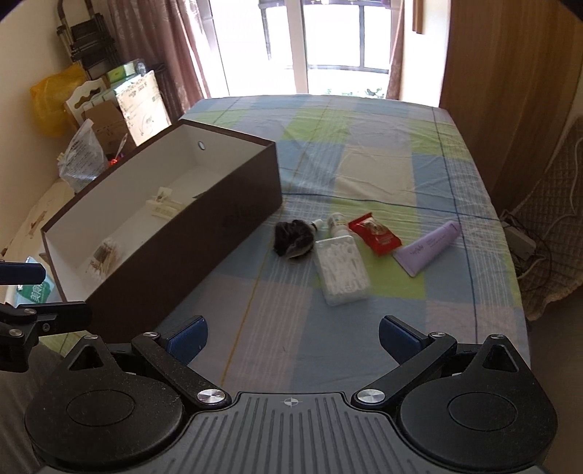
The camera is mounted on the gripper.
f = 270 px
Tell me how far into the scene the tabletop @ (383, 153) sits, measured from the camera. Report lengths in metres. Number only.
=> 0.519
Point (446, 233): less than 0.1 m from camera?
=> No
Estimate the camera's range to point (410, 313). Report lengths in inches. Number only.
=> 12.4
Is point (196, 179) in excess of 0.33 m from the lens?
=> Yes
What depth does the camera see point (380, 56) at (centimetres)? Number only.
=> 149.3
